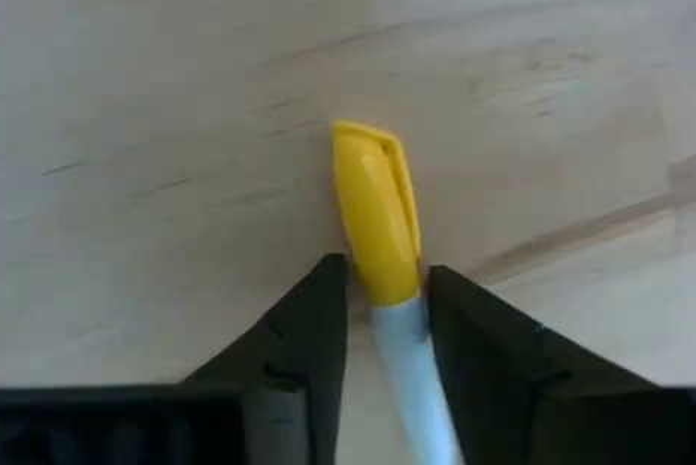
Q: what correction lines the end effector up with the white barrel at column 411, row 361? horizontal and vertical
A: 0.4 centimeters to the right; 1.1 centimeters down.
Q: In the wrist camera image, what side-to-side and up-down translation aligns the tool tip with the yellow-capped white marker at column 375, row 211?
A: 0.4 centimeters to the left; 2.2 centimeters up.
